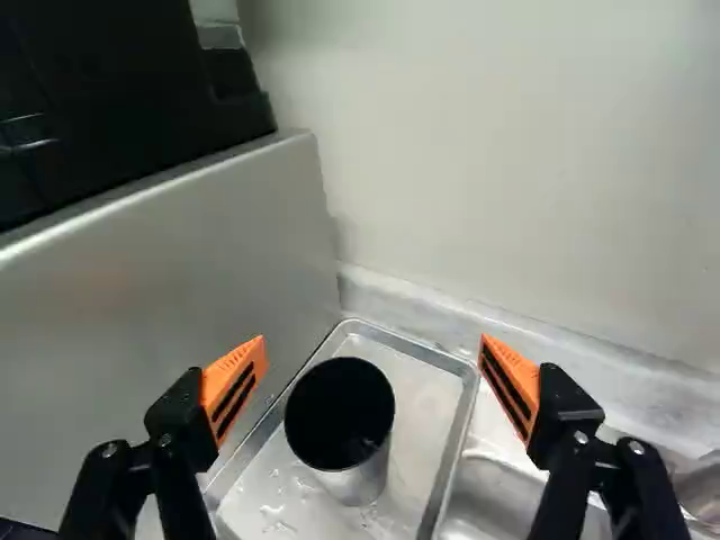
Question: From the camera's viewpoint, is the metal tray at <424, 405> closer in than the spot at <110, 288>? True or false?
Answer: false

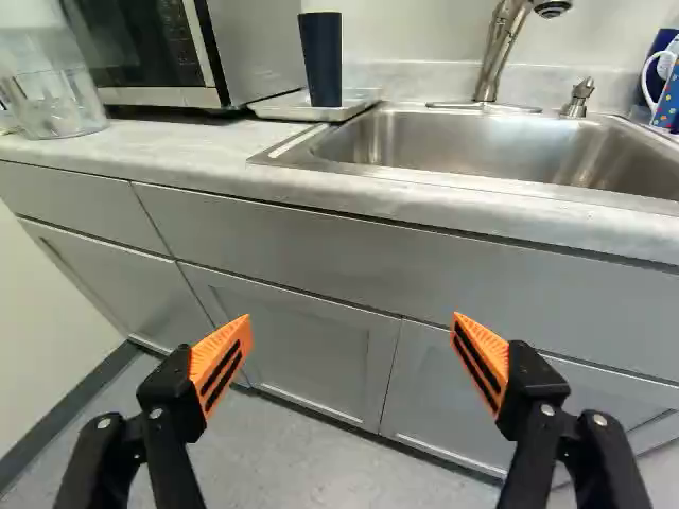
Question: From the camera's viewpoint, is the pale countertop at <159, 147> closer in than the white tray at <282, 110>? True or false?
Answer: true

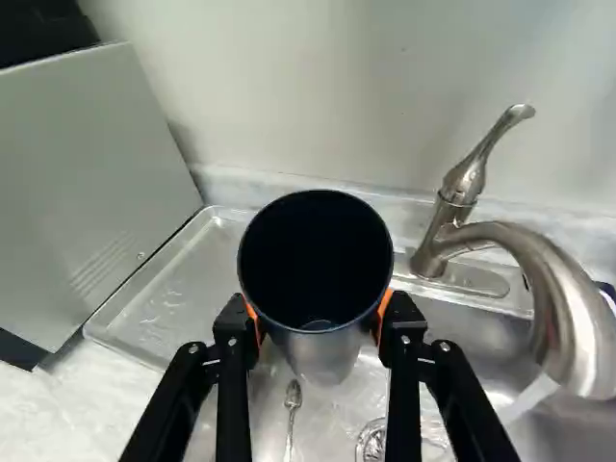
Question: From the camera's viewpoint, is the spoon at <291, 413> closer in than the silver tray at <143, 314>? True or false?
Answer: false

